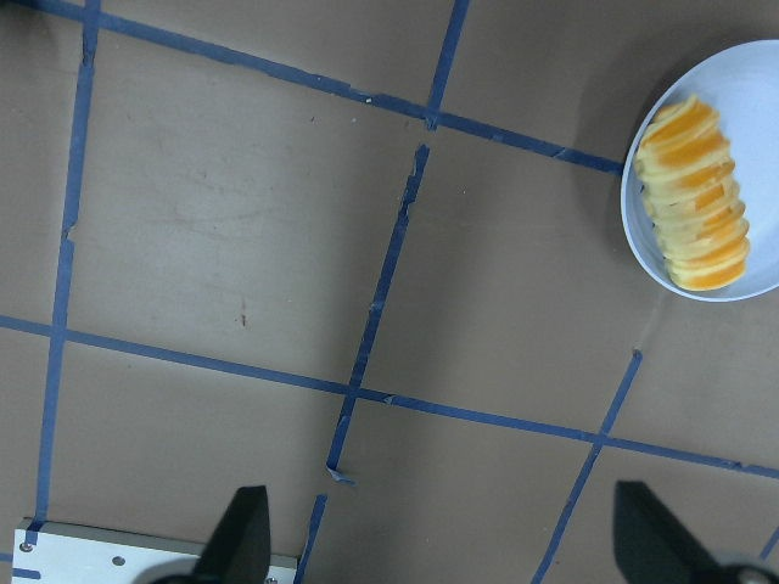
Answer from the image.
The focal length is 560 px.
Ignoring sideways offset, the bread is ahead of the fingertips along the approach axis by 0.252 m.
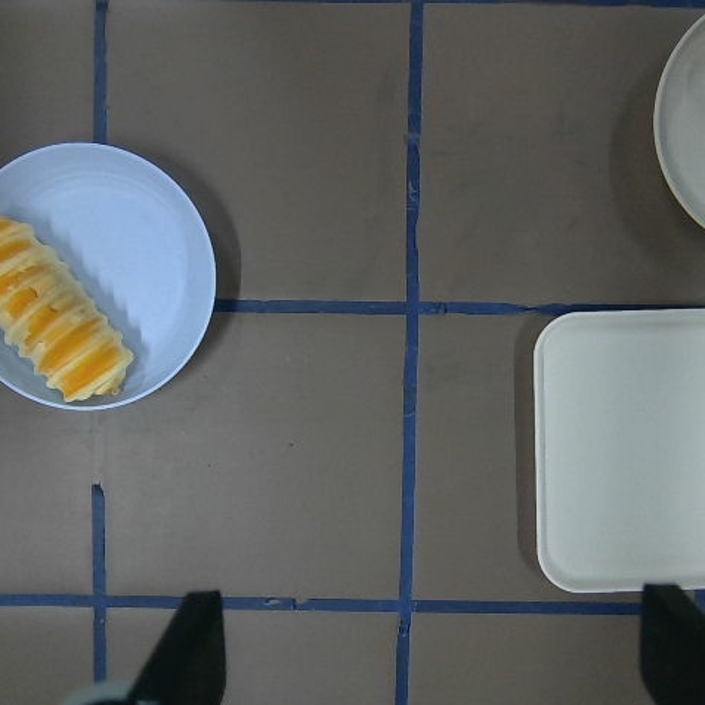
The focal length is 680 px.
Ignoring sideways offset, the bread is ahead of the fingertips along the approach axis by 0.342 m.
